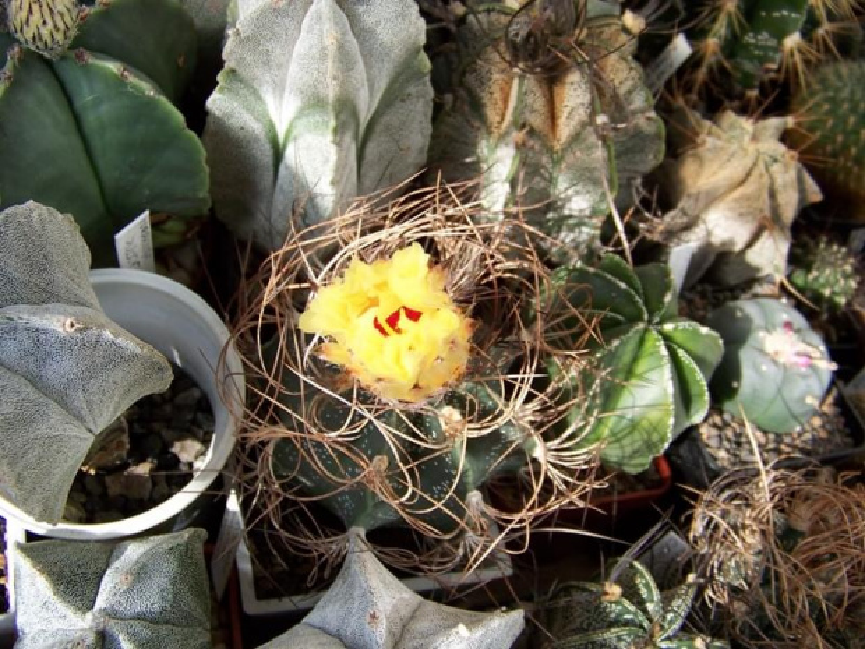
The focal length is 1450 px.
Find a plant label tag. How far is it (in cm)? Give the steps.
Location: (226, 545)
Edges: (216, 596), (236, 491)
Size in the image = √((236 − 216)² + (596 − 491)²) = 107 px
Real size ≈ 4.0 cm
Depth = focal length × real size / size in the image = 1450 × 4.0 / 107 = 54.2 cm
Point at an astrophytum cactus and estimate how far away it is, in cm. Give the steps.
Location: (731, 196)
Edges: (727, 110), (735, 284)
Size in the image = √((735 − 727)² + (284 − 110)²) = 174 px
Real size ≈ 7.9 cm
Depth = focal length × real size / size in the image = 1450 × 7.9 / 174 = 65.8 cm
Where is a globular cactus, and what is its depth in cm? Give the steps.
Location: (638, 357)
Edges: (607, 257), (663, 450)
Size in the image = √((663 − 607)² + (450 − 257)²) = 201 px
Real size ≈ 7.7 cm
Depth = focal length × real size / size in the image = 1450 × 7.7 / 201 = 55.5 cm
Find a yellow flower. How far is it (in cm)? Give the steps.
Location: (392, 325)
Edges: (321, 289), (465, 363)
Size in the image = √((465 − 321)² + (363 − 289)²) = 162 px
Real size ≈ 5.1 cm
Depth = focal length × real size / size in the image = 1450 × 5.1 / 162 = 45.6 cm
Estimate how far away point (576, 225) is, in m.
0.60
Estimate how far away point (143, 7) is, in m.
0.53
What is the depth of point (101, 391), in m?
0.46
